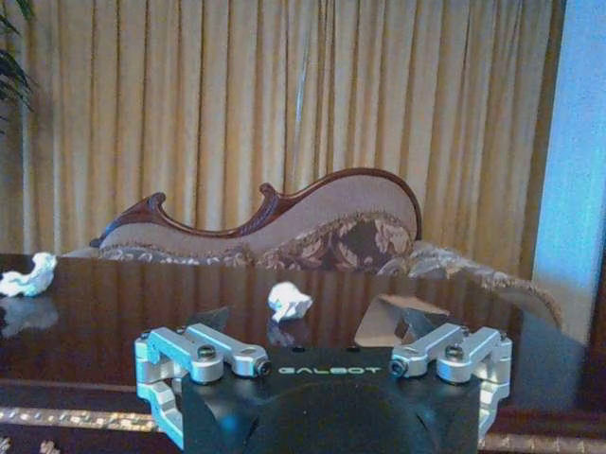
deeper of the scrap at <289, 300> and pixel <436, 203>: pixel <436, 203>
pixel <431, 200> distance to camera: 2.5 m
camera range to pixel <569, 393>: 0.3 m
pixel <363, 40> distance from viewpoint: 2.3 m
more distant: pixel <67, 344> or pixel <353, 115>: pixel <353, 115>
